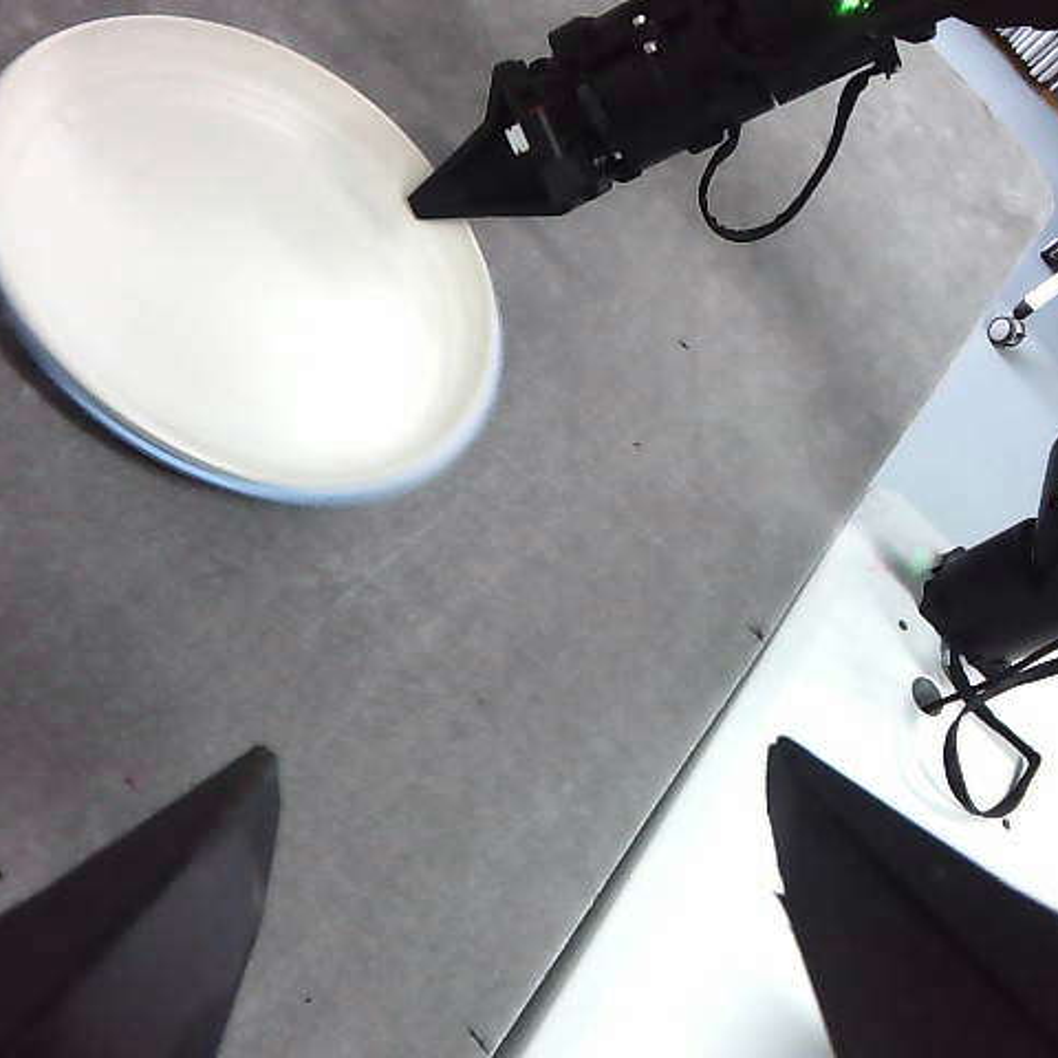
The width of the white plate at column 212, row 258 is 21.7 cm.
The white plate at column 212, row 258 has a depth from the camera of 40.5 cm.
